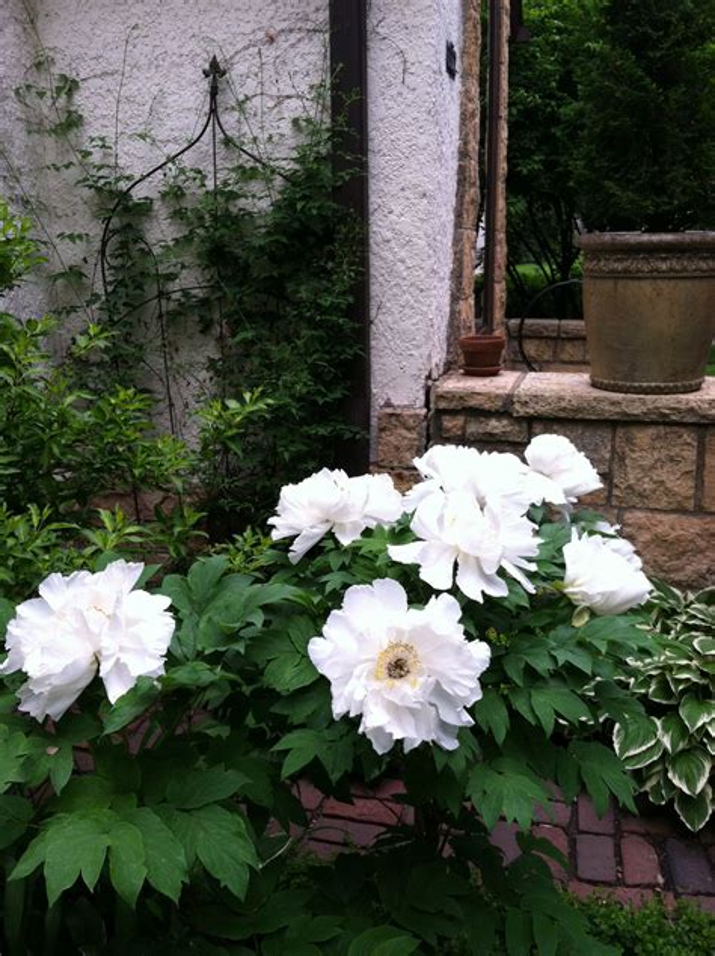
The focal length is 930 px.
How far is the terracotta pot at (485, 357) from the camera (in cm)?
396.7
